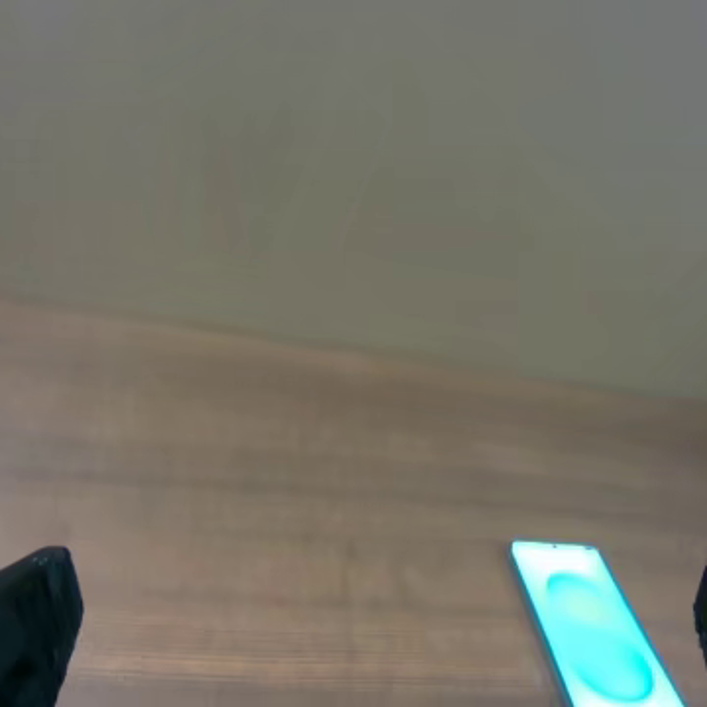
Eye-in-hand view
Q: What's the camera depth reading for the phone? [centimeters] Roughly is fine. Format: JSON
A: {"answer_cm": 37}
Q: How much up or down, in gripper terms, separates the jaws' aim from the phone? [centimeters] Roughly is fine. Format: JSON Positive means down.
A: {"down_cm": 25}
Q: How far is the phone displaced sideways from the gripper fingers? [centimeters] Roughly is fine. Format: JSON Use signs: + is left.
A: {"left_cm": -12}
